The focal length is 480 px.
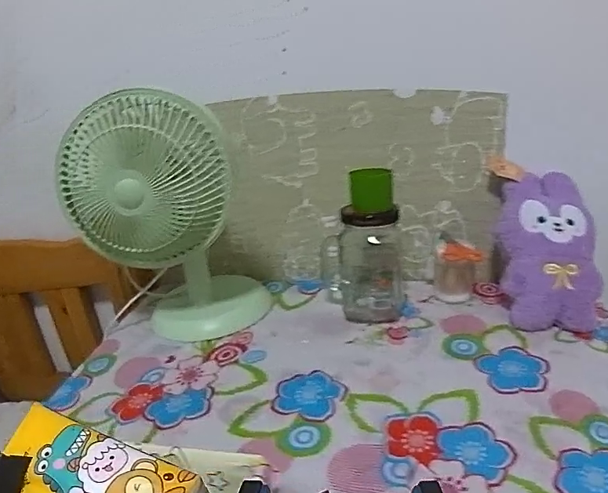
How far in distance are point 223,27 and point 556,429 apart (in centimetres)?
65.2

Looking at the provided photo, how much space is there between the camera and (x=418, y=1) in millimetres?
587

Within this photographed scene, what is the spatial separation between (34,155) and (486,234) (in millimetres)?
759

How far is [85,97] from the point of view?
712mm

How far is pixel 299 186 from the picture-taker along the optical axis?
70.9 centimetres

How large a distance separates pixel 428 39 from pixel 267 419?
52.1 centimetres

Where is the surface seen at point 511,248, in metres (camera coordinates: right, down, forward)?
(0.261, -0.007, 0.579)

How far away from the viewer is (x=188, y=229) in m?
0.530

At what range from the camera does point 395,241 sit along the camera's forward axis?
0.573 meters

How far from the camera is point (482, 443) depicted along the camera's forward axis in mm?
373

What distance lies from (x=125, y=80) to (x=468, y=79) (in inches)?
19.62

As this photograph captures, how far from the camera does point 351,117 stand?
66.2 cm

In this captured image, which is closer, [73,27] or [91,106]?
[91,106]

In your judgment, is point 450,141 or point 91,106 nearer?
point 91,106

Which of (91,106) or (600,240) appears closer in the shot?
(91,106)

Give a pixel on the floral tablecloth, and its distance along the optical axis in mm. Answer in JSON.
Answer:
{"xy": [500, 401], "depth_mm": 422}

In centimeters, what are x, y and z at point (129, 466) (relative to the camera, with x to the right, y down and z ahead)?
(-5.1, 6.0, 12.1)

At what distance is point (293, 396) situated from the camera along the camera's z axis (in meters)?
0.470
